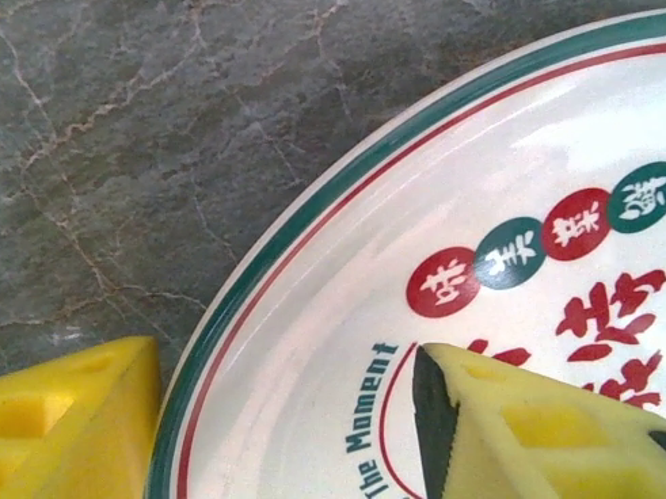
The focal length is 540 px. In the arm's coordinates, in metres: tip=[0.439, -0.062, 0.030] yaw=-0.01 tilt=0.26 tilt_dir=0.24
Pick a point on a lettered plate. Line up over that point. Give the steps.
Lettered plate: at (506, 242)
Where the gripper would land: (284, 359)
Offset right in the picture ≈ 0.044 m
Offset up in the picture ≈ 0.016 m
Picture right, in the arm's axes = (cos(yaw), sin(yaw)) = (cos(-0.01), sin(-0.01)) = (1.000, -0.010)
Picture up, in the arm's axes = (-sin(yaw), cos(yaw)) = (0.010, 1.000)
Move = offset right · picture right + offset up · picture up = 0.044 · (1.000, -0.010) + 0.016 · (0.010, 1.000) = (0.044, 0.016) m
Target = tip + move = (0.439, -0.062) + (0.044, 0.016) = (0.483, -0.046) m
Distance to move = √(0.044² + 0.016²) = 0.047 m
Lined up to begin with (within 0.02 m)? 0.047 ≥ 0.02, so no
